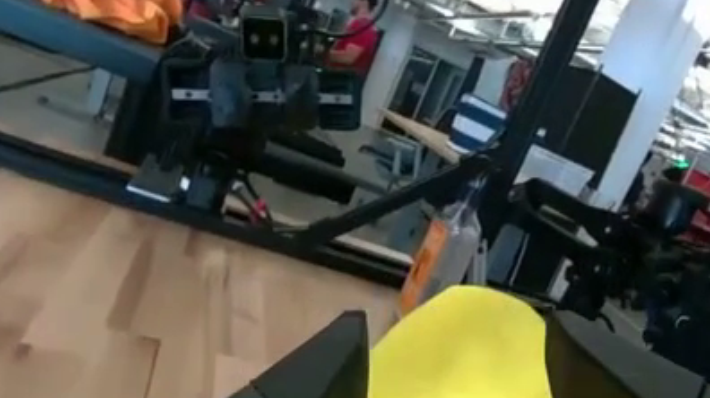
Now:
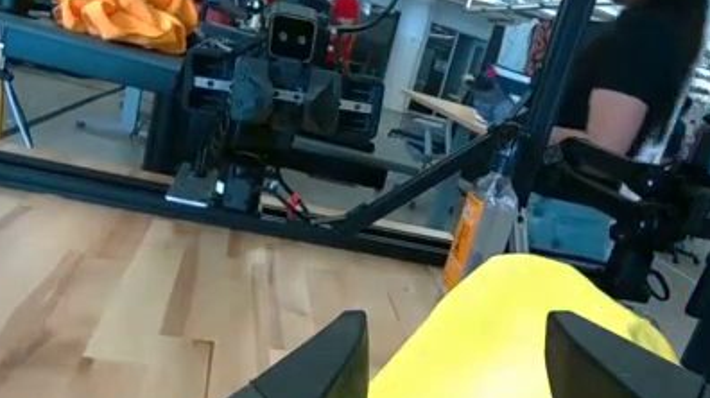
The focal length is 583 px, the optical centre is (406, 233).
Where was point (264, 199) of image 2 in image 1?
[228, 201]
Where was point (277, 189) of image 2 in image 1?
[241, 191]
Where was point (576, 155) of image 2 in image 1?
[539, 195]
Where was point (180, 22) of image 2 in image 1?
[164, 12]
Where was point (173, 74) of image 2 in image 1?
[150, 63]
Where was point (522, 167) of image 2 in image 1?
[488, 200]
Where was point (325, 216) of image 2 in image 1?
[288, 224]
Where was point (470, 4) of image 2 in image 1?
[453, 33]
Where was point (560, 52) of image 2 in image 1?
[536, 94]
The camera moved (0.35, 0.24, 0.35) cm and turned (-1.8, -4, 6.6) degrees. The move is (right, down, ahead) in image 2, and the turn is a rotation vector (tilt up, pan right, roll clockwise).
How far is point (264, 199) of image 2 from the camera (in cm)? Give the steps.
In image 1: (228, 201)
Lens distortion: small
Without the rotation = (228, 201) rotated by (1.8, 4, -6.6) degrees = (268, 201)
Disparity in x = 268 − 264 = 4 px, too small to triangulate
Depth by eye ≈ 80.7 cm
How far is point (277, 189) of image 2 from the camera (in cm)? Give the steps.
In image 1: (241, 191)
Lens distortion: small
Without the rotation = (241, 191) rotated by (1.8, 4, -6.6) degrees = (279, 190)
Disparity in x = 279 − 277 = 2 px, too small to triangulate
Depth by eye ≈ 81.5 cm
